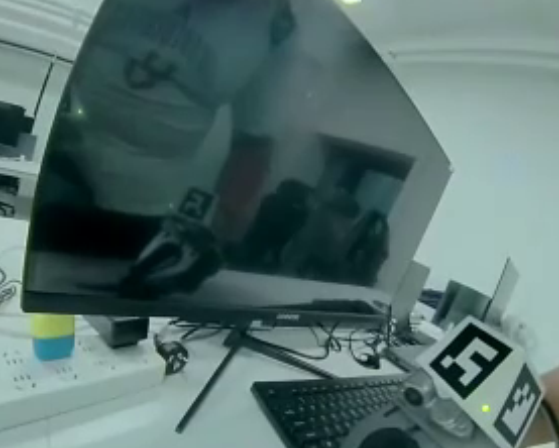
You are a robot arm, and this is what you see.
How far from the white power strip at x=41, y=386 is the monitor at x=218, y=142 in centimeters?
approximately 27.2cm

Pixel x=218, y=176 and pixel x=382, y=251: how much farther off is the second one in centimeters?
approximately 23.1cm

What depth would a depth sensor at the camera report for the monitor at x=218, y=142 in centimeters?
approximately 27.5cm

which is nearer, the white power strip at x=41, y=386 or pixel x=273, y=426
the white power strip at x=41, y=386

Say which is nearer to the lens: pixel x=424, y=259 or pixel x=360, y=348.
pixel x=360, y=348

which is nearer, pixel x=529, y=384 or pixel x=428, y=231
pixel x=529, y=384

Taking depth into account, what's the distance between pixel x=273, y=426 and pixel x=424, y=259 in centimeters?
approximately 234.0cm

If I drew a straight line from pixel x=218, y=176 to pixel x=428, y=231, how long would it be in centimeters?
approximately 243.4cm

